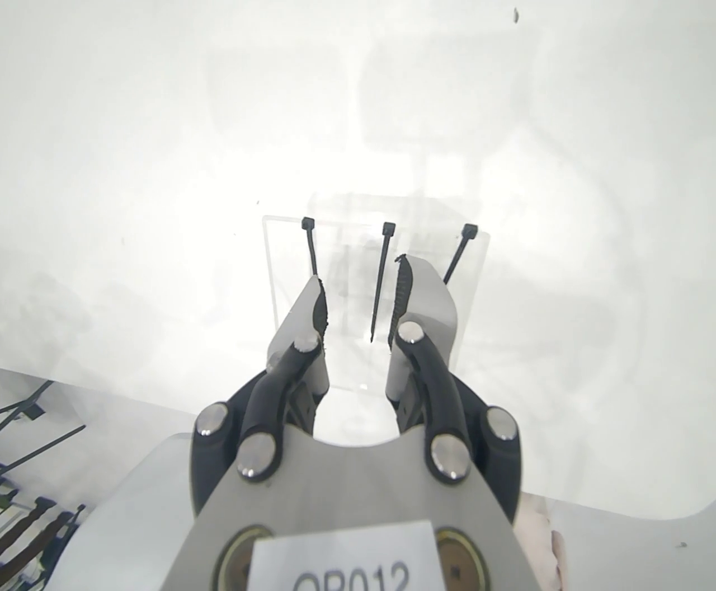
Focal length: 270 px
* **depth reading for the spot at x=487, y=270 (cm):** 13.9
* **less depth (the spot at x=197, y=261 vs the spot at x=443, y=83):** spot at x=443, y=83
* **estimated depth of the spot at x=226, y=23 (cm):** 11.7
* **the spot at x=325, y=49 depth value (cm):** 11.4
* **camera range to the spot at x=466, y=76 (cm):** 10.8
